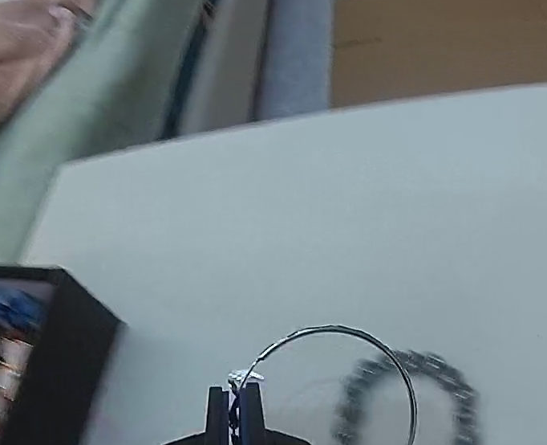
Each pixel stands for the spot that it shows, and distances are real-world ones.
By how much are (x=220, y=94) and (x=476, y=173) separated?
22.81 inches

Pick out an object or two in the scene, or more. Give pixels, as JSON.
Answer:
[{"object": "grey chain bracelet", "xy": [413, 428]}, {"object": "thin silver hoop", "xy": [350, 404]}]

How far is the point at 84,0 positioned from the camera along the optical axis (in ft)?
1.930

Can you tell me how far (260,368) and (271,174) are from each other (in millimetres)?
122

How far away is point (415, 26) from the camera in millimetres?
1107

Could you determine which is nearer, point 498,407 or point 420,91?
point 498,407

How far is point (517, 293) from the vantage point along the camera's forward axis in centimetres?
20.5

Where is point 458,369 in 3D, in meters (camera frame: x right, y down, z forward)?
(0.080, 0.061, 0.194)

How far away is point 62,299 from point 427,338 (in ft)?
0.557

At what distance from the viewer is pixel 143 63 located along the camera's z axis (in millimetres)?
553

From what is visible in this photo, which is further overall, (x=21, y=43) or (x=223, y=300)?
(x=21, y=43)

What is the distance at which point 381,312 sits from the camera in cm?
22.3

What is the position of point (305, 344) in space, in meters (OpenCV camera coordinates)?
(0.015, 0.056, 0.226)

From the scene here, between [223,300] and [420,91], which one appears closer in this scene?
[223,300]

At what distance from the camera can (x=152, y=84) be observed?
1.857 feet

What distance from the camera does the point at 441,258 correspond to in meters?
0.229

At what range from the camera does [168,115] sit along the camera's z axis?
0.617m

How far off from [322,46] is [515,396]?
1106 millimetres
